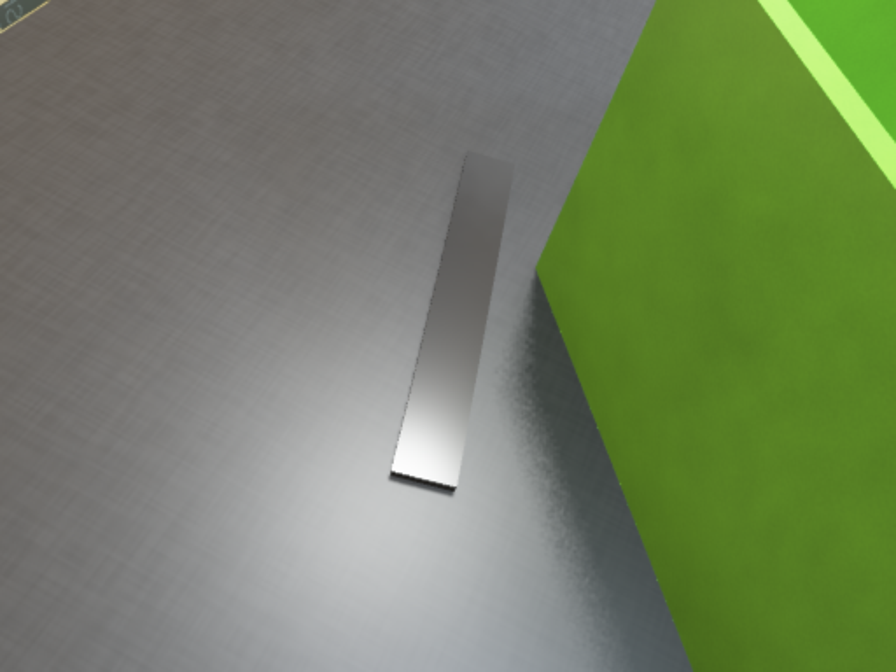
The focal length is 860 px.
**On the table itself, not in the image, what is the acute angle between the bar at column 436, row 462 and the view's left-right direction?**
~80°.

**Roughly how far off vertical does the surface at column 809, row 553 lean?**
~0°.

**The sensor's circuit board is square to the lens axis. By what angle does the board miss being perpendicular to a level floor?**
~52°.

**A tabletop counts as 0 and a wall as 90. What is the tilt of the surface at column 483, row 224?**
~0°.

